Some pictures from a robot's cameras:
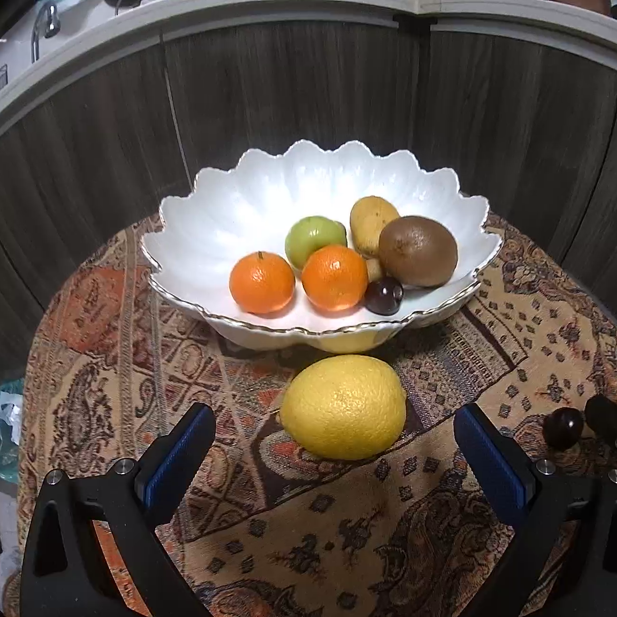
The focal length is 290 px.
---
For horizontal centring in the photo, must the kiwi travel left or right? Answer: left
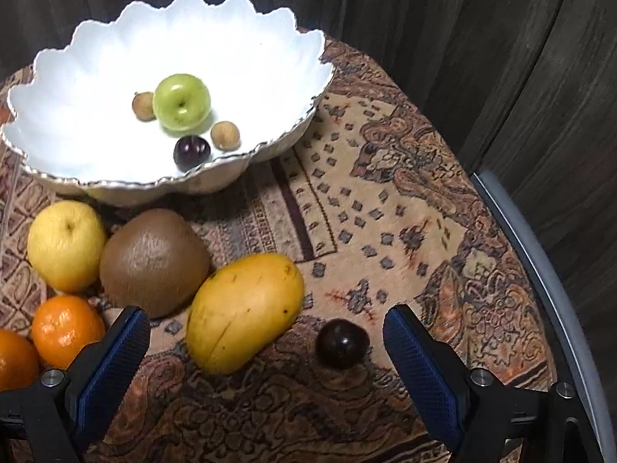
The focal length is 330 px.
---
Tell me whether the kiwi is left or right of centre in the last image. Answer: left
